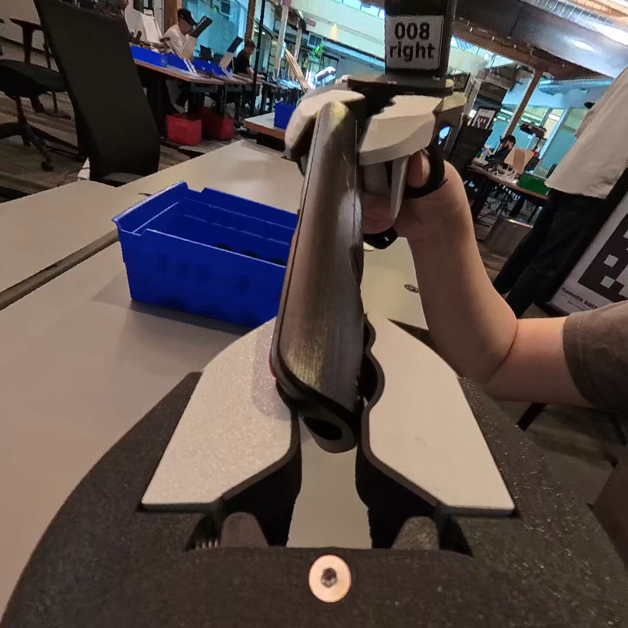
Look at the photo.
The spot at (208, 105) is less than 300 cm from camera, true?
no
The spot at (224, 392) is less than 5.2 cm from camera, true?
no
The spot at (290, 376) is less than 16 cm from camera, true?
yes
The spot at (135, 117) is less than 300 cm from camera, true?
yes
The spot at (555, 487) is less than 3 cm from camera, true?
no
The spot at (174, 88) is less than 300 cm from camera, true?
no
